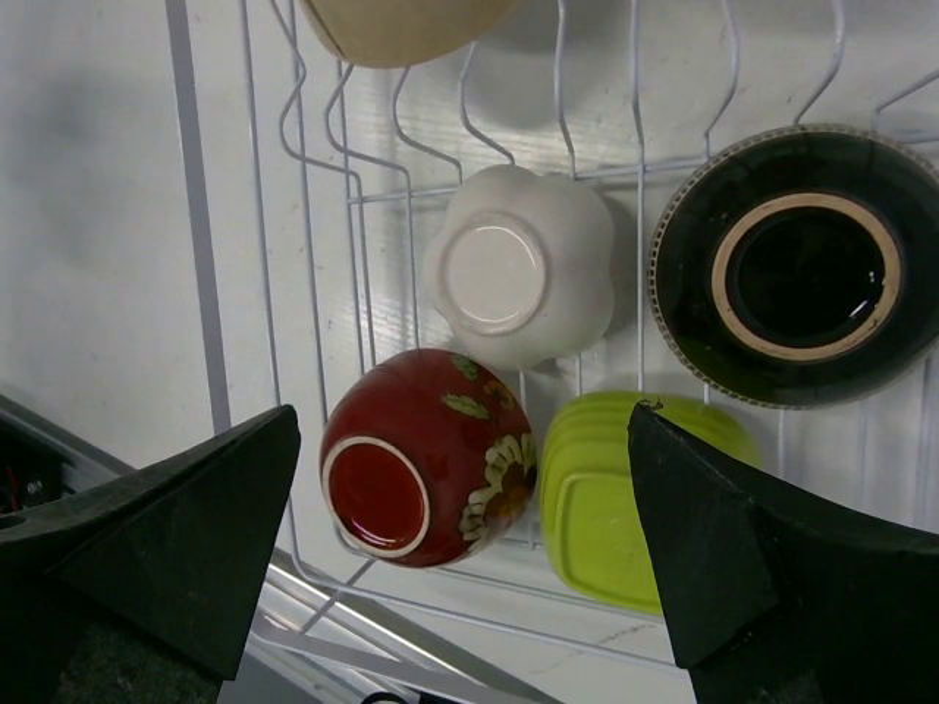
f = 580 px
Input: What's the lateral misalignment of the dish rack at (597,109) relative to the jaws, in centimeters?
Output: right by 6.1 centimeters
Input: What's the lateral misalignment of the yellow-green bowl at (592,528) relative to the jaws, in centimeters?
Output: right by 5.2 centimeters
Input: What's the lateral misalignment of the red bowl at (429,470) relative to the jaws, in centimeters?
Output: left by 1.8 centimeters
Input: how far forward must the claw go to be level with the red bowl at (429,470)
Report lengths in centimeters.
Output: roughly 4.0 centimeters
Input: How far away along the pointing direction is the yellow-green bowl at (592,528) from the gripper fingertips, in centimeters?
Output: roughly 1.8 centimeters
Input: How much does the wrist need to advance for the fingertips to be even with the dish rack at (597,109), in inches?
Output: roughly 7.4 inches
